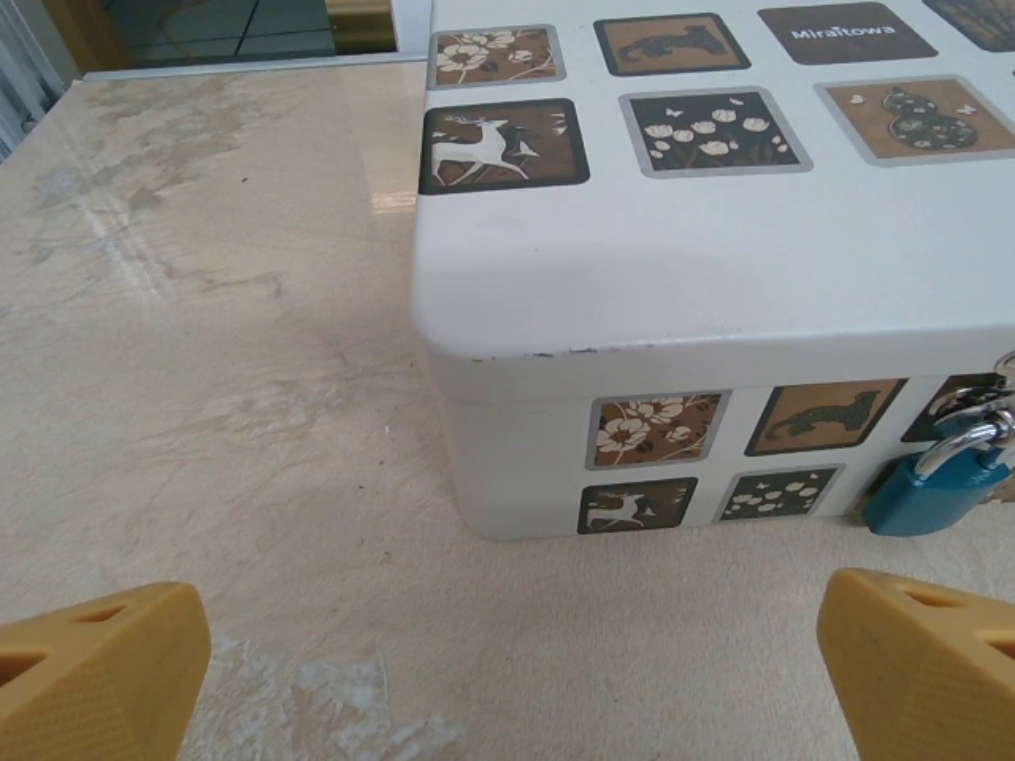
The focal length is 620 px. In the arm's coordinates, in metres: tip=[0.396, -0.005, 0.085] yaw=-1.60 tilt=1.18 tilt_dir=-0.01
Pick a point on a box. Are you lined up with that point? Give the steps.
Box: pixel (698, 317)
Where the gripper would land, going straight down: (517, 714)
Offset right in the picture ≈ 0.037 m
Offset up in the picture ≈ 0.047 m
Picture right, in the arm's axes = (cos(yaw), sin(yaw)) = (cos(-1.60), sin(-1.60)) = (-0.029, -1.000)
Picture up, in the arm's axes = (-sin(yaw), cos(yaw)) = (1.000, -0.029)
Move = offset right × picture right + offset up × picture up = 0.037 × (-0.029, -1.000) + 0.047 × (1.000, -0.029) = (0.046, -0.038) m
Goal = tip + move = (0.396, -0.005) + (0.046, -0.038) = (0.442, -0.043) m
Distance to move = √(0.046² + (-0.038)²) = 0.060 m
Lined up (within 0.02 m)? 0.060 ≥ 0.02, so no
